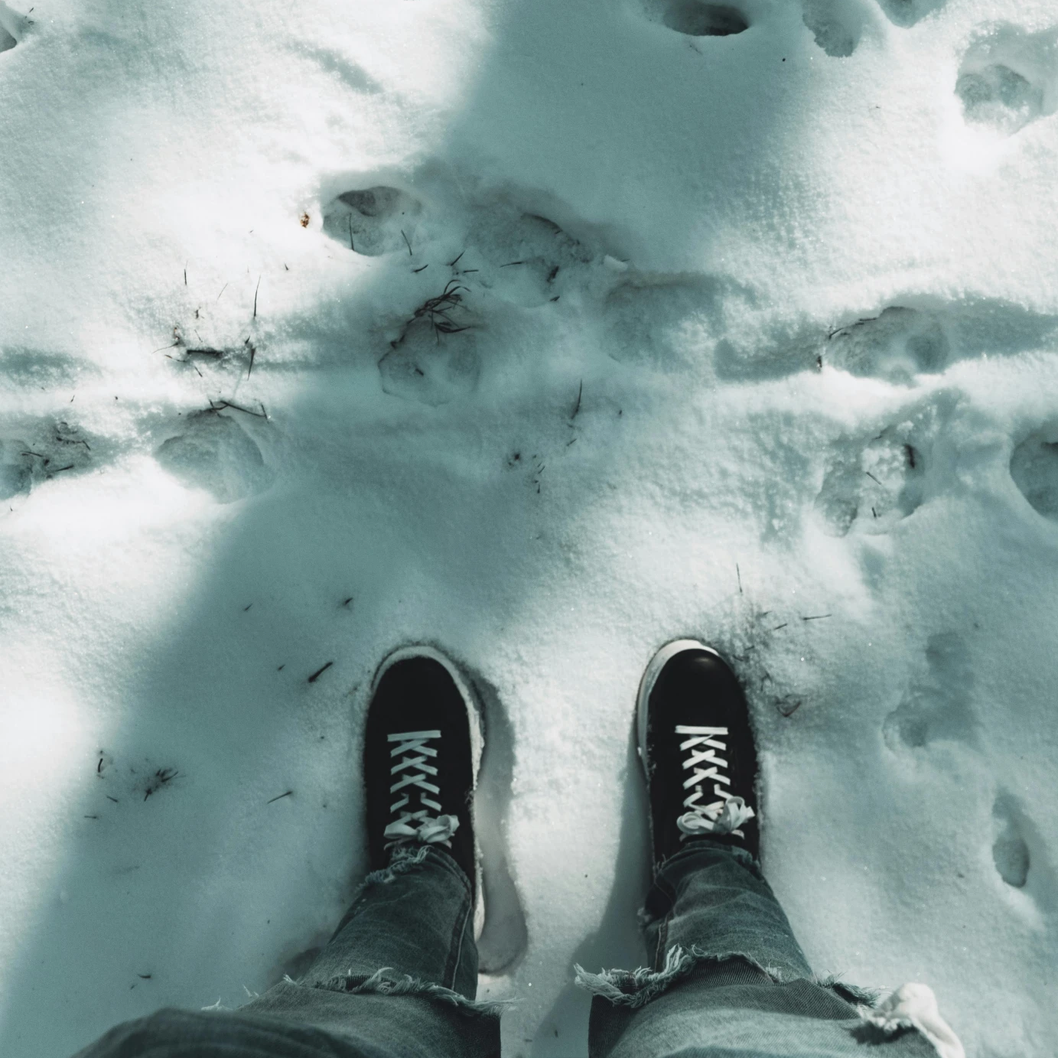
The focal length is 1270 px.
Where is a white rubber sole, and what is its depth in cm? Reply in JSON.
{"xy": [475, 744], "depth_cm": 116.4}
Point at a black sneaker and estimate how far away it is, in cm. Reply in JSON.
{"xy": [423, 757], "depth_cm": 113.6}
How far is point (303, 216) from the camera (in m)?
1.184
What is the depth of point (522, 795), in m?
1.170
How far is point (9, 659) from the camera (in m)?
1.165
